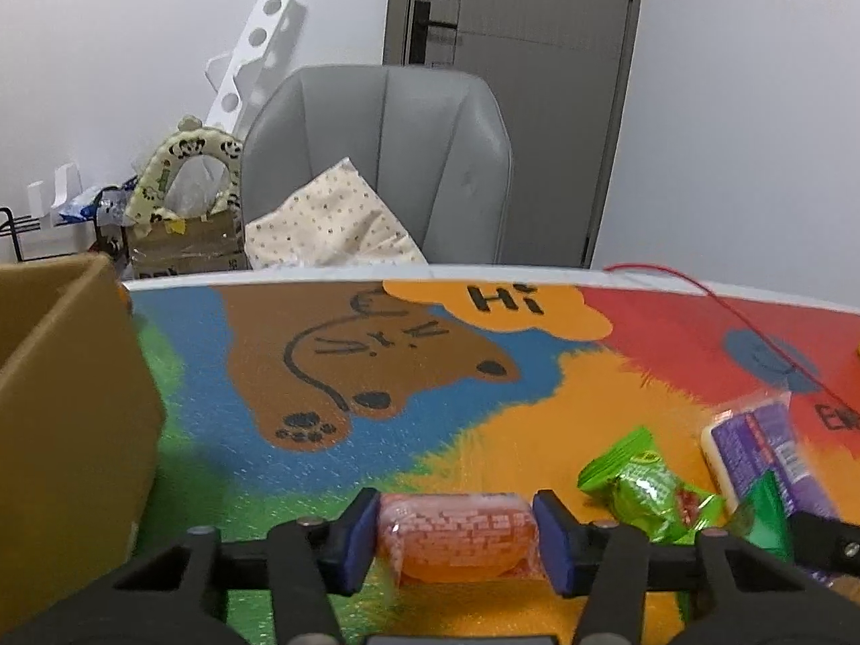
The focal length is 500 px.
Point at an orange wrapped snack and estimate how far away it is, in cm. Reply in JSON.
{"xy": [458, 539], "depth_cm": 13.5}
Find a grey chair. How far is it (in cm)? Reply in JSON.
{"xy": [384, 163], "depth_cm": 84.1}
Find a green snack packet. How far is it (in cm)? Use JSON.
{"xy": [649, 495], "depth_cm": 18.7}
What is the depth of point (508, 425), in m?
0.253
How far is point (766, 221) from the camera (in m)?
0.993
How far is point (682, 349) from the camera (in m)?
0.337
